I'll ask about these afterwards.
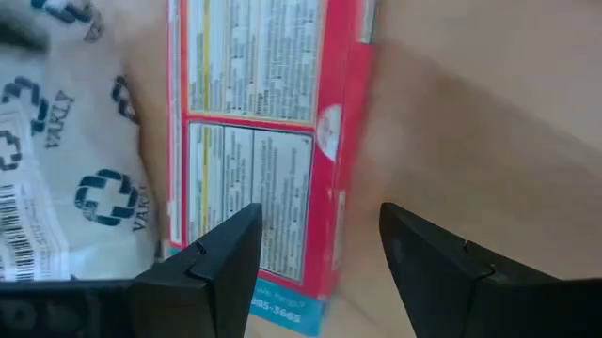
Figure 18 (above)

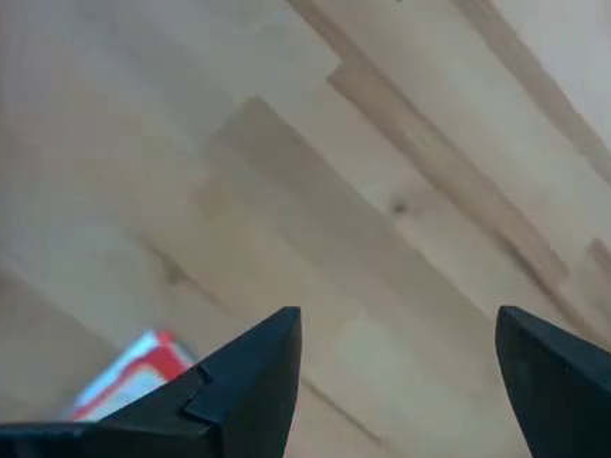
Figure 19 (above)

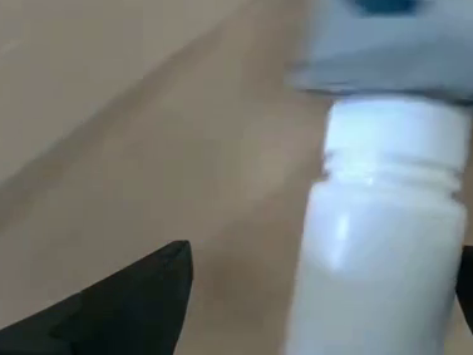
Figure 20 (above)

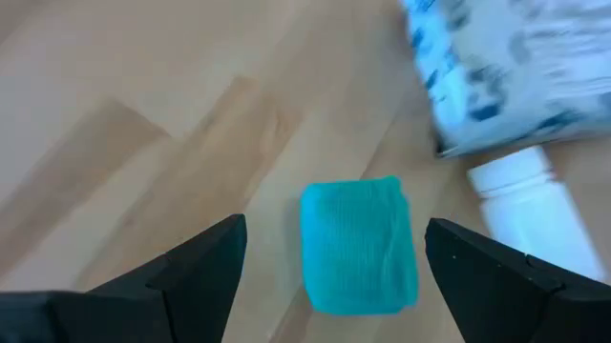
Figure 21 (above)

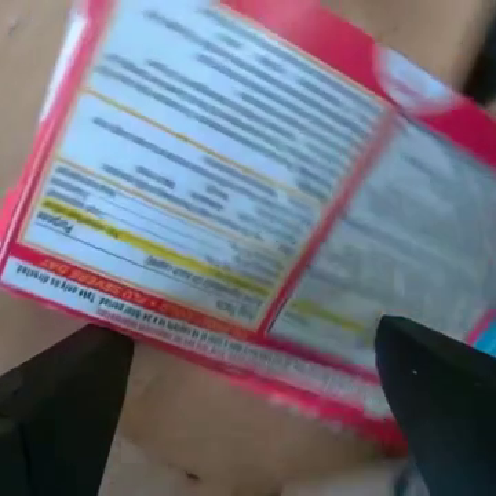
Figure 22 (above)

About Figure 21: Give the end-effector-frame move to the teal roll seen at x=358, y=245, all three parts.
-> Right: 9 mm; down: 12 mm; forward: 8 mm
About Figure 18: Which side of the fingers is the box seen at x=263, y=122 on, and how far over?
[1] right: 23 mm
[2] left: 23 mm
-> 2
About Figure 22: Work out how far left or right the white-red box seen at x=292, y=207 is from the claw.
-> Right: 6 mm
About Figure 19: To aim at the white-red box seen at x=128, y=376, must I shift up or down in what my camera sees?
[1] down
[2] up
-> 1
